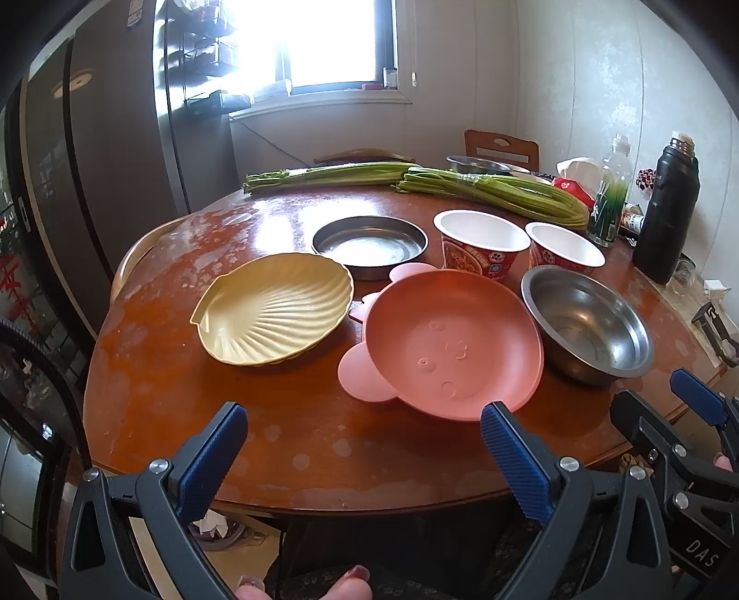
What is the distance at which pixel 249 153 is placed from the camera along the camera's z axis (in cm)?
117.4

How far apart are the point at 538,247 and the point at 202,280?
39.6 centimetres

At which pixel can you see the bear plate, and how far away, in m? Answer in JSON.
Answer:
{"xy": [444, 346], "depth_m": 0.216}

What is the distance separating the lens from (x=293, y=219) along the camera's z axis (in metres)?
0.441

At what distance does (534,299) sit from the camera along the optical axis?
0.220 m

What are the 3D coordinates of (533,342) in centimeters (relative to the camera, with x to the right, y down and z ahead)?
(12.6, 1.5, 18.8)

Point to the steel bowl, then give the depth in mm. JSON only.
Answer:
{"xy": [587, 323], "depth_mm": 229}

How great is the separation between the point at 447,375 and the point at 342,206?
390 millimetres

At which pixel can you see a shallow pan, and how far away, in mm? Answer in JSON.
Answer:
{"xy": [370, 245], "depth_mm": 350}

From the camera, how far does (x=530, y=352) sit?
18.4 cm

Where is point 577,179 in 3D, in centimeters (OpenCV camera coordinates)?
(46.1, -31.3, 43.1)

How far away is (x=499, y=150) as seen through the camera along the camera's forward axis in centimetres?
107.9

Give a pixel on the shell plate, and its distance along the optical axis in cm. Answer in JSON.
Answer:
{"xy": [273, 314], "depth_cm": 24.7}

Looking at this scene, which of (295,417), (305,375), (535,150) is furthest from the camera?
(535,150)

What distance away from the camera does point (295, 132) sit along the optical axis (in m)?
1.151

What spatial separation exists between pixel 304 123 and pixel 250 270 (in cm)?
127.7

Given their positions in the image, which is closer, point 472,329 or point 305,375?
point 305,375

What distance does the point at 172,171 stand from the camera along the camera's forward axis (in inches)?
26.17

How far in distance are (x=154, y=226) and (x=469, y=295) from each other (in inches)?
40.26

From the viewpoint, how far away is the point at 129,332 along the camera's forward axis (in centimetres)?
23.8

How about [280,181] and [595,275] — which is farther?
[280,181]
